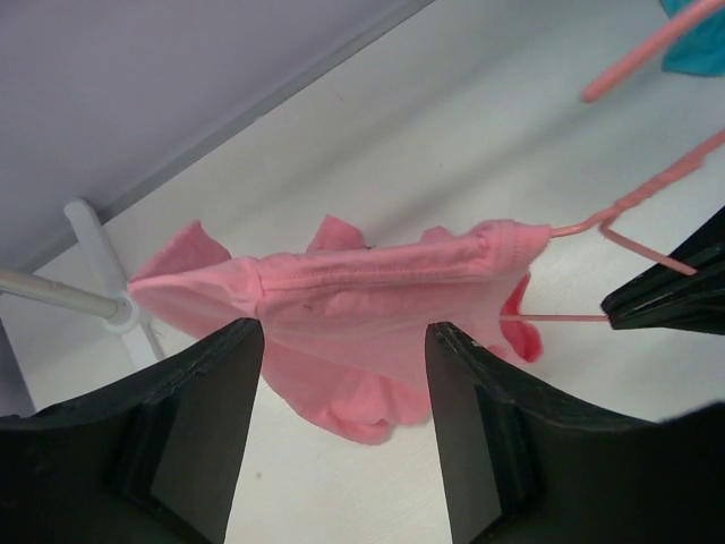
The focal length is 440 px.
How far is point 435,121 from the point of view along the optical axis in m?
0.583

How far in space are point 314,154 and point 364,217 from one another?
0.117 metres

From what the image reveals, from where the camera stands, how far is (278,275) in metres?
0.177

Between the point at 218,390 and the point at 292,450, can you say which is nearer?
the point at 218,390

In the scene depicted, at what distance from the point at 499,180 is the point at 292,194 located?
266 mm

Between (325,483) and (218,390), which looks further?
(325,483)

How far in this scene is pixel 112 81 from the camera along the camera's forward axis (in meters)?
0.505

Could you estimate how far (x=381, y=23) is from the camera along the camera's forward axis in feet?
2.108

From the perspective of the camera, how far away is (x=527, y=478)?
0.062 m

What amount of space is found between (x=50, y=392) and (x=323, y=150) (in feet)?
1.584

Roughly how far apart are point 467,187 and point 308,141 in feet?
0.734

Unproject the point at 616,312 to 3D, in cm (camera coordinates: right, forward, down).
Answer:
(14.9, 25.4, 1.9)

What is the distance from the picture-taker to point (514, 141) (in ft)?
1.836

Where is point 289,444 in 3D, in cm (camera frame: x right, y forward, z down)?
(-8.0, 51.2, 19.3)

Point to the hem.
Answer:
[374, 264]

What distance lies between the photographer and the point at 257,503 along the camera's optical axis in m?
0.502

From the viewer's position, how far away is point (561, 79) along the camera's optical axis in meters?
0.570

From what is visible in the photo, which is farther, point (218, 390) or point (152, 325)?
point (152, 325)
